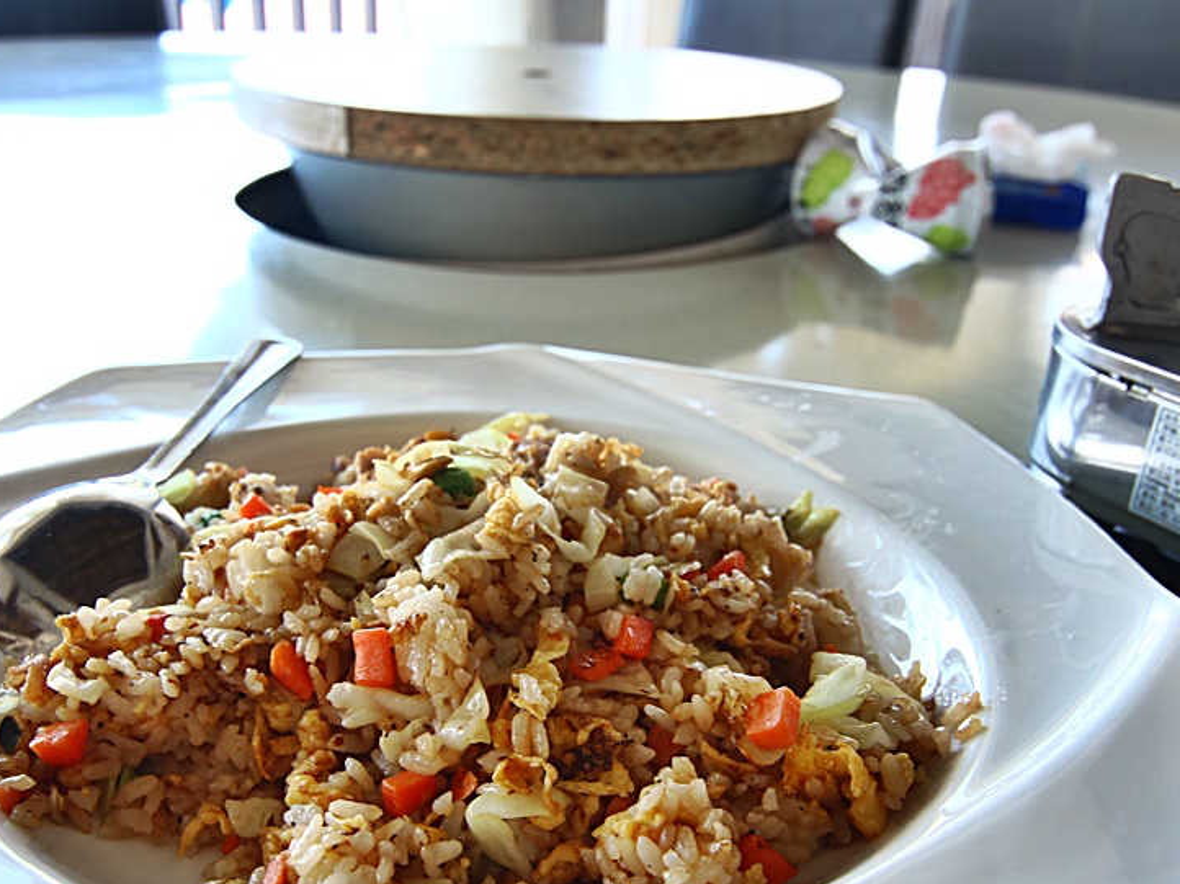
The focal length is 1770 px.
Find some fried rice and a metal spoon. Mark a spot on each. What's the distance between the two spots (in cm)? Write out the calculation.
Fried rice: at (476, 708), depth ≈ 32.2 cm
Metal spoon: at (100, 530), depth ≈ 36.6 cm
Offset across the image ≈ 8.5 cm
Depth offset = 36.6 - 32.2 = 4.4 cm
Total distance = √(offset across the image² + depth offset²) = √(8.5² + 4.4²) = 9.6 cm
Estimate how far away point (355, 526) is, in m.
0.35
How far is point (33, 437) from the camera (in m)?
0.40
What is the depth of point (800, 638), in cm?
35.5
